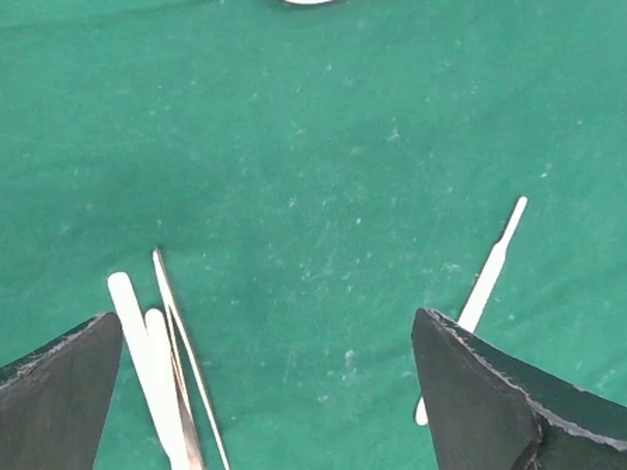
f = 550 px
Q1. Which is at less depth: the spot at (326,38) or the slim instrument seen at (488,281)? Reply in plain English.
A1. The spot at (326,38) is nearer the lens.

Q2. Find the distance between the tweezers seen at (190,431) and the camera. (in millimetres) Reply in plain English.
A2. 267mm from the camera.

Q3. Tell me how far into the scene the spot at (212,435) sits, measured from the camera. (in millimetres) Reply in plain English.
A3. 275mm, roughly.

